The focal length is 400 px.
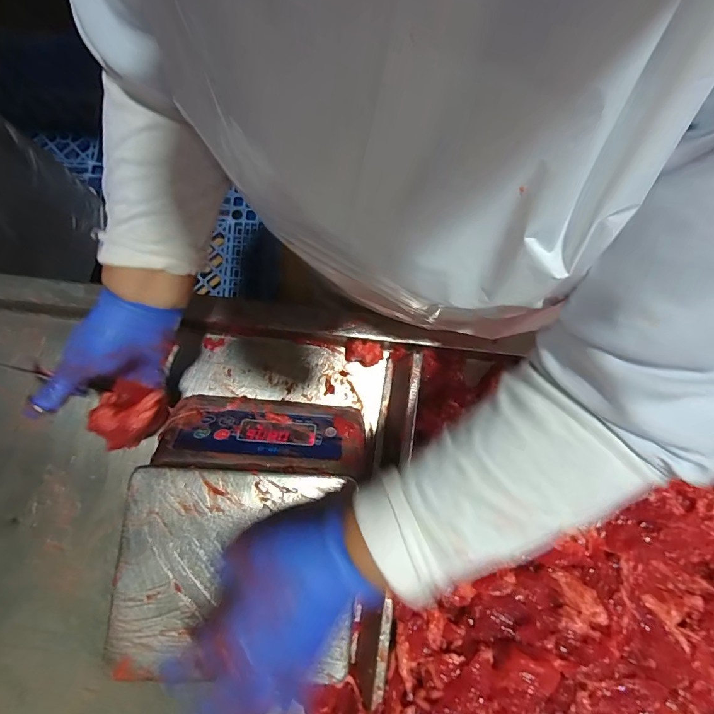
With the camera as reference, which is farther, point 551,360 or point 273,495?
point 273,495

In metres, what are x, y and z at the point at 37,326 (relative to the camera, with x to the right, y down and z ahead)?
(-0.416, -0.040, 0.522)

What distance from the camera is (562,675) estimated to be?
38.0cm

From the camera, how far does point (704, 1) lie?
0.108m

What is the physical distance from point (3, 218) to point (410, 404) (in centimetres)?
69.9

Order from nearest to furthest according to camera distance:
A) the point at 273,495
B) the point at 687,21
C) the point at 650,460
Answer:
the point at 687,21 < the point at 650,460 < the point at 273,495

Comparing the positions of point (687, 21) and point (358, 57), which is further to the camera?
point (358, 57)

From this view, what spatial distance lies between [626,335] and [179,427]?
0.433 m

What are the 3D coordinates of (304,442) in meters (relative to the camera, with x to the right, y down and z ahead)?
(-0.059, 0.098, 0.454)

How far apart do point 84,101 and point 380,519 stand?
59.86 inches

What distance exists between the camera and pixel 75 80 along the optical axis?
1159mm

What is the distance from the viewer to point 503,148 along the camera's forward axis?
165mm

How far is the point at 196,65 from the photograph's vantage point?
213 millimetres

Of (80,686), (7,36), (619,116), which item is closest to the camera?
(619,116)

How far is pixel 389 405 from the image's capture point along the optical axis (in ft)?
1.702

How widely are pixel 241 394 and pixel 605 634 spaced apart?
0.478 metres

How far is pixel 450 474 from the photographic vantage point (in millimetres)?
260

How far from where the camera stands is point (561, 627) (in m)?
0.397

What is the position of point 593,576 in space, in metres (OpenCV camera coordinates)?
(0.243, 0.225, 0.405)

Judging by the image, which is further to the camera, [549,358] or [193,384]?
[193,384]

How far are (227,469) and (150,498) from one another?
0.074 m

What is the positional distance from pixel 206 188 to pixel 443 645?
0.515 metres

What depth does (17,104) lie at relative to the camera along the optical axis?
1050 millimetres
